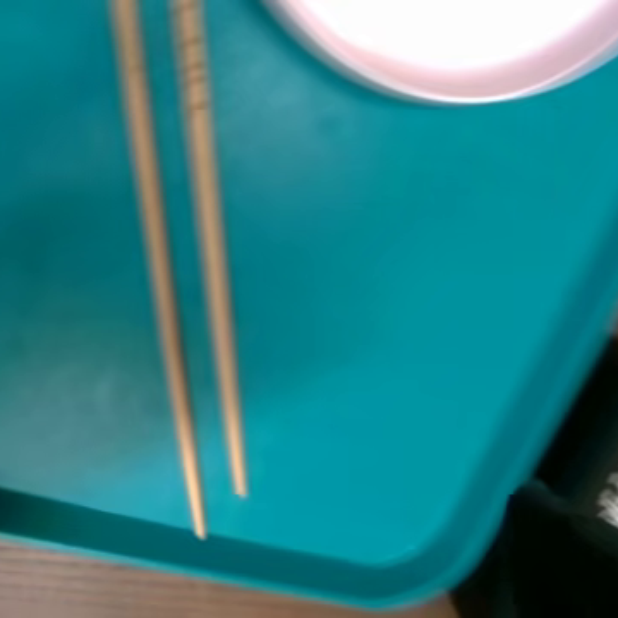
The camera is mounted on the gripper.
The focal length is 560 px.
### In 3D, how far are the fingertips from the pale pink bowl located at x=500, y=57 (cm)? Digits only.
20.0

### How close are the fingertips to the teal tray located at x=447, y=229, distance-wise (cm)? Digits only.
18.2

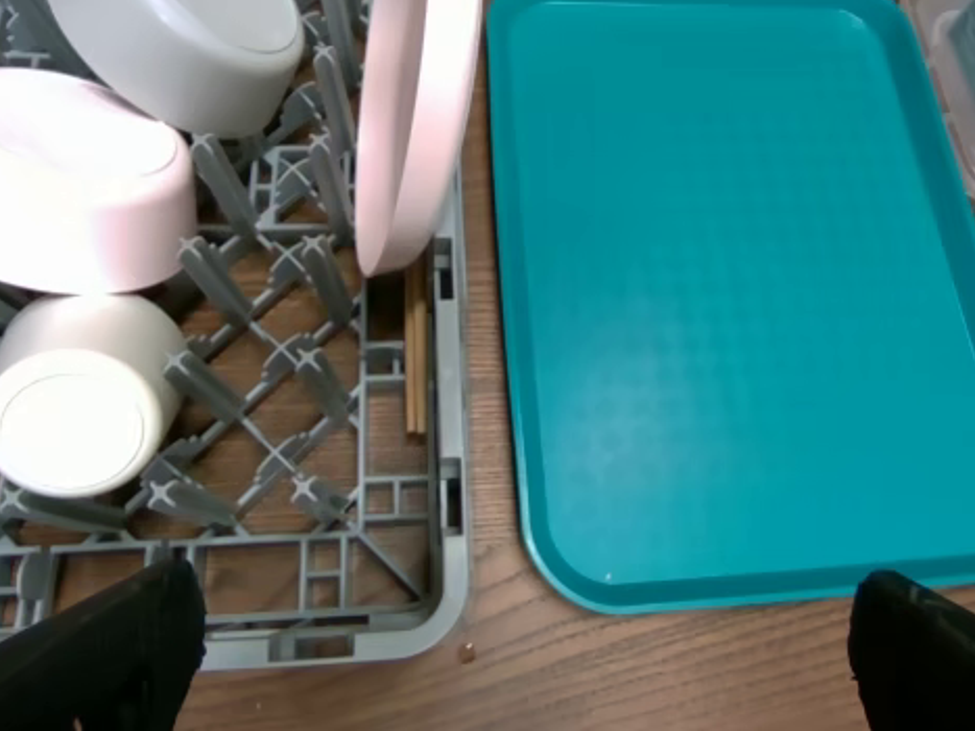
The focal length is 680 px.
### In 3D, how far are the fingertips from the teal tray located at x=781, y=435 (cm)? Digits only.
32.1

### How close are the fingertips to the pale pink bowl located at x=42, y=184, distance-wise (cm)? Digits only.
27.5

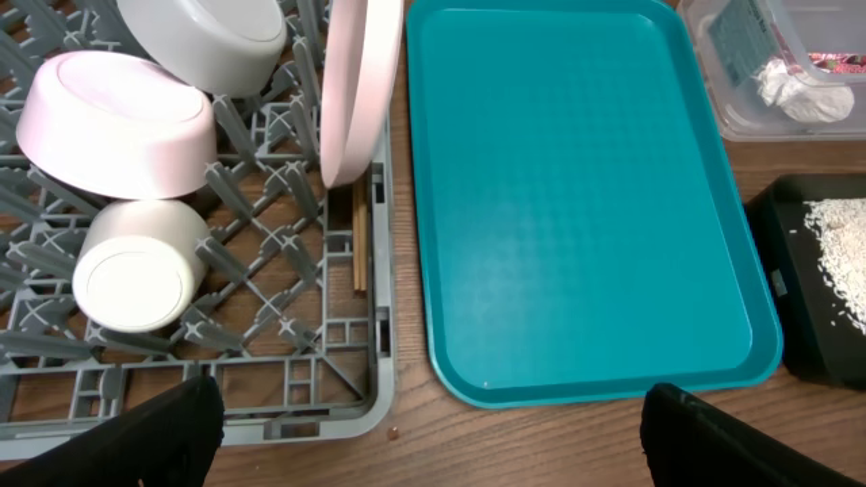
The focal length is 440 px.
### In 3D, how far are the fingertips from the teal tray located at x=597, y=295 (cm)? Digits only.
31.7

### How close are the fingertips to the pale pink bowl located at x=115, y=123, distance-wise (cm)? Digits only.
27.4

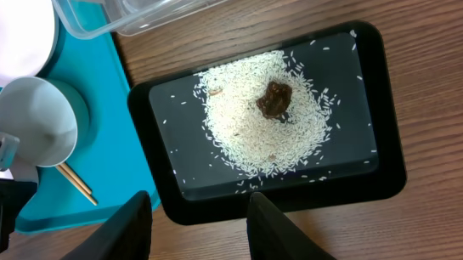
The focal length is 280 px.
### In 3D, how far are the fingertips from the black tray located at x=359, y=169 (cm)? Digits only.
29.7

